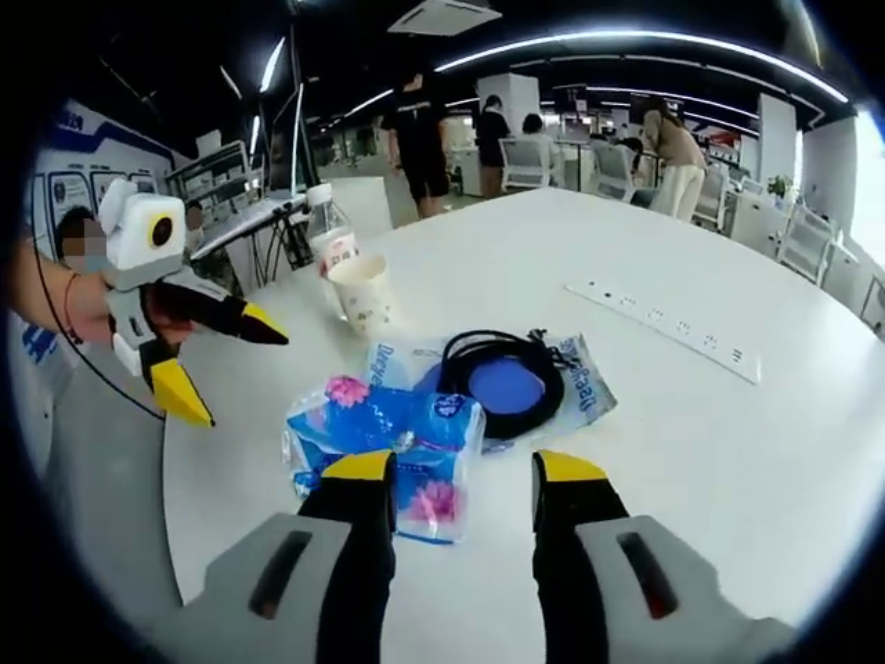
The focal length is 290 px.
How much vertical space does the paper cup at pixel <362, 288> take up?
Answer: 7.9 centimetres.
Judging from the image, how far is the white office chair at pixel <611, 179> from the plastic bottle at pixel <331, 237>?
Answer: 260.0 centimetres.
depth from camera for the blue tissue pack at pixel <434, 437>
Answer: 17.7 centimetres.
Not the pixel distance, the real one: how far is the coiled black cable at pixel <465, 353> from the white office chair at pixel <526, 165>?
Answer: 274.7 centimetres.
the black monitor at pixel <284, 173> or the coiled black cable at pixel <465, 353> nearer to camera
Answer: The coiled black cable.
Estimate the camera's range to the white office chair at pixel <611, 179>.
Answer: 208.5 centimetres.
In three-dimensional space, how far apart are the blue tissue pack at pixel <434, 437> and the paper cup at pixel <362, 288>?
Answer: 16.9 centimetres.
